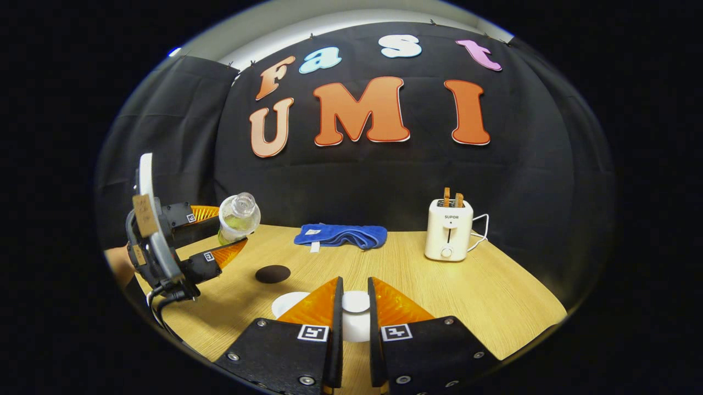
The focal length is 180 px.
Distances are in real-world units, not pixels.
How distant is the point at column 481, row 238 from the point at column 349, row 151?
My estimate is 62.6cm.

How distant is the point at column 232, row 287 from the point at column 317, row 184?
My estimate is 55.4cm.

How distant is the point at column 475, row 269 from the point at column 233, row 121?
My estimate is 146.3cm.

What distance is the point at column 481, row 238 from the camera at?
The depth is 48.9cm.

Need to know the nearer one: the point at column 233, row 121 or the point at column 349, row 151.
That would be the point at column 349, row 151.

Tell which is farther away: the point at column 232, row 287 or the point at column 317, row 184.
The point at column 317, row 184 lies farther out.

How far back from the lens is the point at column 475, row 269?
Roughly 33.4cm from the viewpoint.

